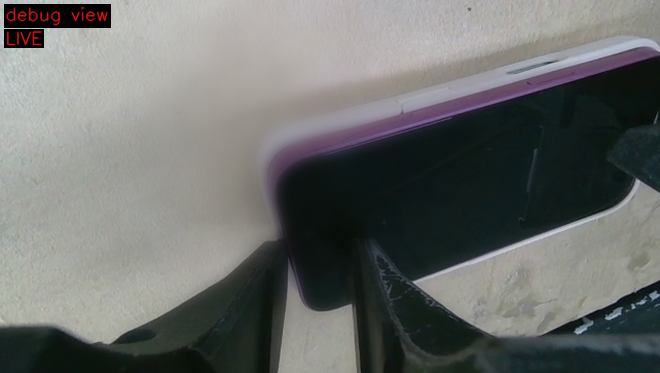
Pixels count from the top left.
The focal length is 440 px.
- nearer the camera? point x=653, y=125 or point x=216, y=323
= point x=216, y=323
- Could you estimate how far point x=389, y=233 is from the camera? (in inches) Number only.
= 6.1
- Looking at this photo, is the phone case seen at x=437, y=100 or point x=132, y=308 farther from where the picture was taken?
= point x=132, y=308
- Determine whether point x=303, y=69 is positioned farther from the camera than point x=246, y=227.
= no
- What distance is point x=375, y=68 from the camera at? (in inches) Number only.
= 5.6
